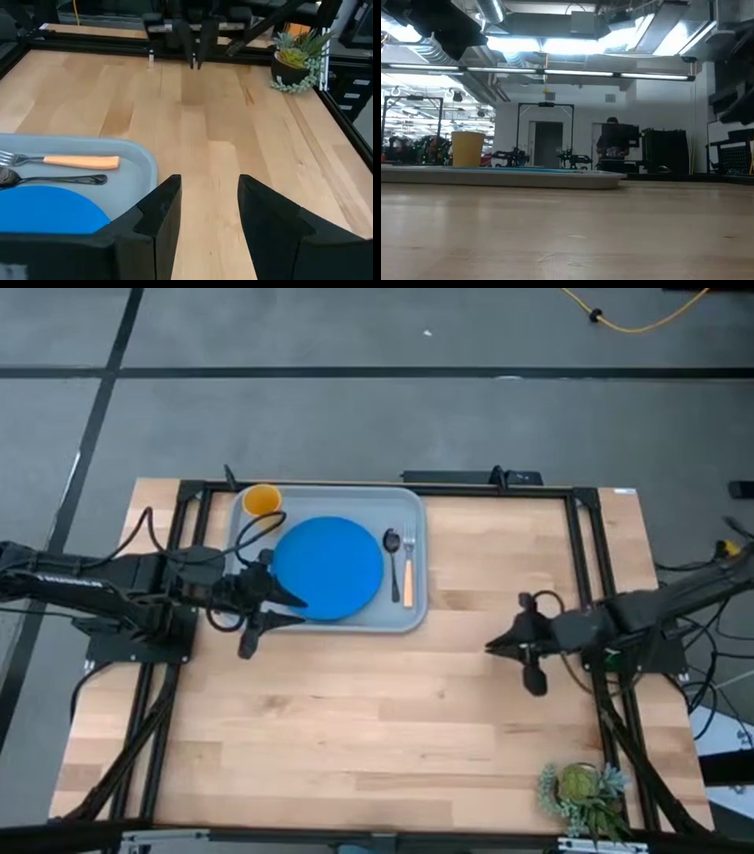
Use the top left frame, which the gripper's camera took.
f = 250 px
How far must the jaws travel forward to reach the level of the fork at (52, 160) in inches? Roughly is fine. -> ~10 in
Determine the left-right offset of the fork at (52, 160) from the fingertips. (in inches) Roughly is fine. -> 8 in to the left
